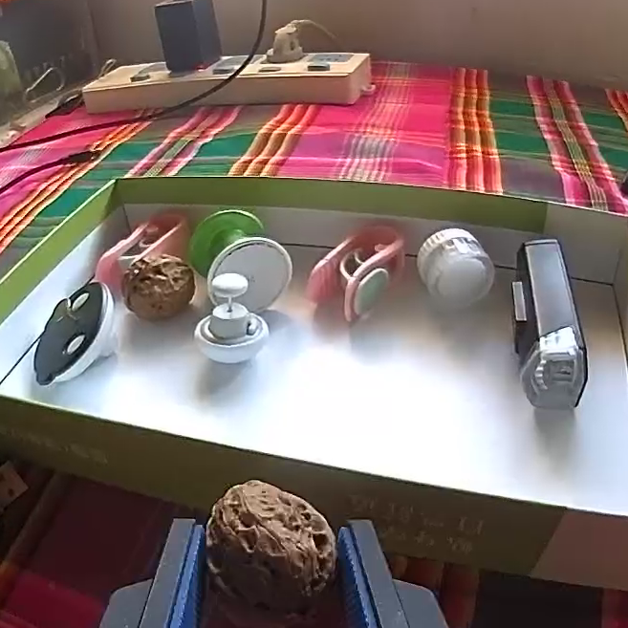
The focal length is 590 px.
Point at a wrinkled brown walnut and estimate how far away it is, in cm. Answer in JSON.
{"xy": [267, 540], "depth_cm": 10.8}
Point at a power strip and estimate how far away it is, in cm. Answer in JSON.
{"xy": [330, 74], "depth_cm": 39.8}
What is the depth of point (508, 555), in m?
0.135
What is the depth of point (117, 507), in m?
0.178
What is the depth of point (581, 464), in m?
0.163
